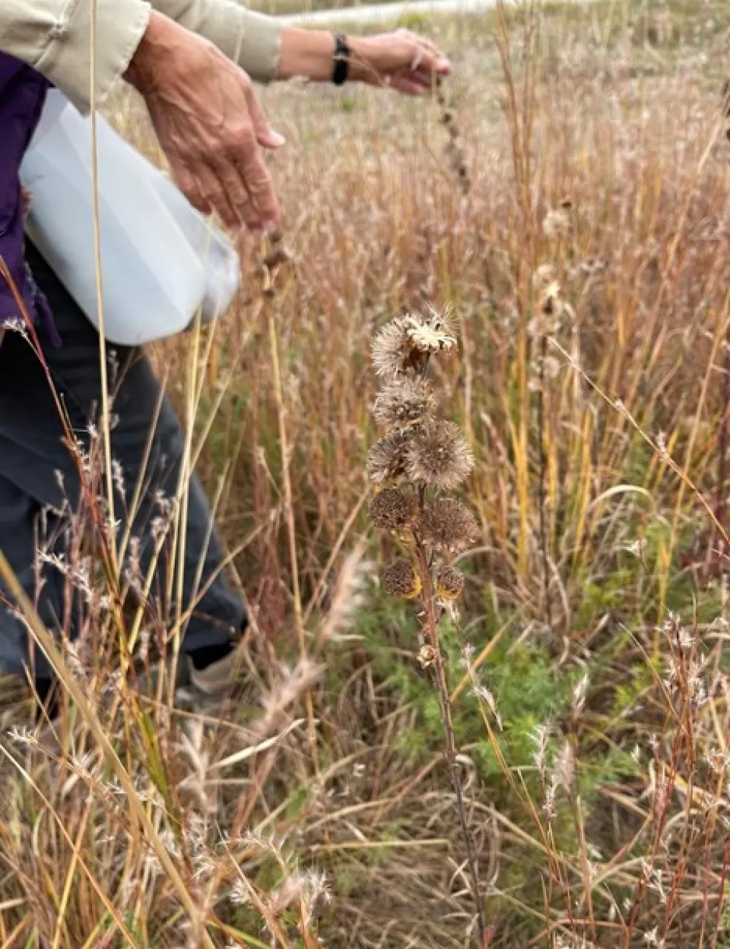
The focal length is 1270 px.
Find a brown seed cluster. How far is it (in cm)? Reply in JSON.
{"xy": [453, 141], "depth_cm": 151.3}
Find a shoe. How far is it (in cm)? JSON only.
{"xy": [214, 669], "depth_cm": 138.3}
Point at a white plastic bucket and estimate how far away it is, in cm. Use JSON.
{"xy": [130, 232], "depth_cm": 116.0}
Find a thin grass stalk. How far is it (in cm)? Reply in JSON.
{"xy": [286, 479], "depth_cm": 115.6}
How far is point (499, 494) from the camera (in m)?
1.371
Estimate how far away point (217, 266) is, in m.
1.271
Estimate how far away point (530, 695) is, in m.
1.177
